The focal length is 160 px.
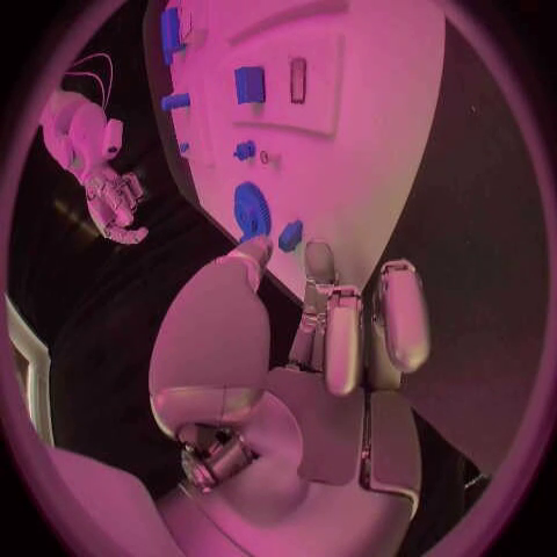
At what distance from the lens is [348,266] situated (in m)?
0.127

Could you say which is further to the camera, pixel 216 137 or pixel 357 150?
pixel 216 137

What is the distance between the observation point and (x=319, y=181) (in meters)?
0.105

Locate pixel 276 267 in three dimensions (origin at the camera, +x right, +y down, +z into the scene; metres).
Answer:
(-0.005, -0.013, 0.217)

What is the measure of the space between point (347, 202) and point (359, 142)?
35mm

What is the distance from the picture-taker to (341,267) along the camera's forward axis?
134 millimetres

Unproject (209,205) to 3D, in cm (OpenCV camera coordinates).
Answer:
(-14.7, -12.2, 29.3)

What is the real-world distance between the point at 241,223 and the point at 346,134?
14.4cm

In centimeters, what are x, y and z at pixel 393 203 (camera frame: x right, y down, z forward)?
(6.9, -3.7, 7.6)

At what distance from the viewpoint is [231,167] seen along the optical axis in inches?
6.75

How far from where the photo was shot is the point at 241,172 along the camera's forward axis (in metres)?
0.164

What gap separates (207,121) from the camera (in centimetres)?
14.6

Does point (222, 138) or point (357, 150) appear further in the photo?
point (222, 138)

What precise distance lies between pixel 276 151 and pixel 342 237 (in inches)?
3.14

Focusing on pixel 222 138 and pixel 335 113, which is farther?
pixel 222 138

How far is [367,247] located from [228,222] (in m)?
0.236

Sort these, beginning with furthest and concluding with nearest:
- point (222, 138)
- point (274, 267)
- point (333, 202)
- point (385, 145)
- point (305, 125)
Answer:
1. point (274, 267)
2. point (222, 138)
3. point (333, 202)
4. point (305, 125)
5. point (385, 145)

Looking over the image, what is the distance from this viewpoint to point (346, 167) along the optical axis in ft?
0.282

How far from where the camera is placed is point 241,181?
173 millimetres

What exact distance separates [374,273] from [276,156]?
0.111m

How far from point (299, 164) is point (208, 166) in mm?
171

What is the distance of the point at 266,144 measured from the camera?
0.119 meters

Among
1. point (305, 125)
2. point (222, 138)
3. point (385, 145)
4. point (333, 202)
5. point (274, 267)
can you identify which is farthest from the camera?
point (274, 267)
